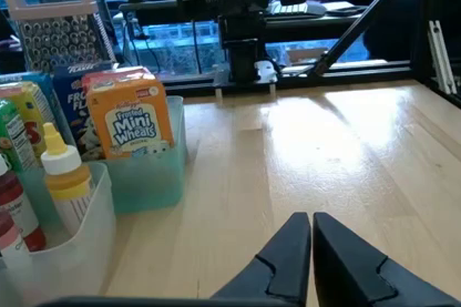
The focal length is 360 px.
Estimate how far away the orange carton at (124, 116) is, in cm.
36.0
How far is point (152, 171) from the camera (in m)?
0.363
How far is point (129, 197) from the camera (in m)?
0.372
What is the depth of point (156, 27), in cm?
117.0
